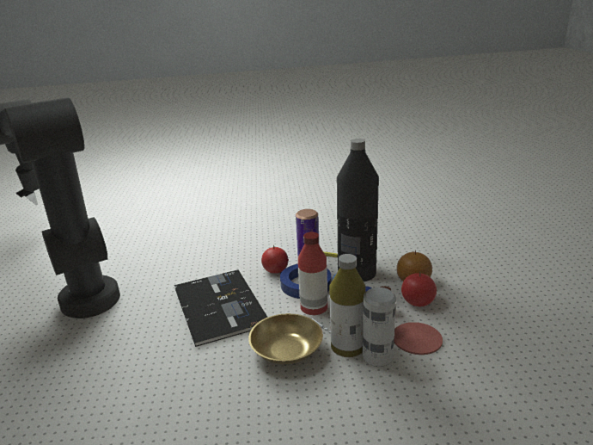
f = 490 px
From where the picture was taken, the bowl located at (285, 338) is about 0.929 m away.
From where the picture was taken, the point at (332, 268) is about 1.159 m away.
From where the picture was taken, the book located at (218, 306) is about 1.023 m away.
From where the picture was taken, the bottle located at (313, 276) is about 0.959 m away.
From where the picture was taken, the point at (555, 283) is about 1.063 m away.
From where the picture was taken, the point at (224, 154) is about 2.020 m away.
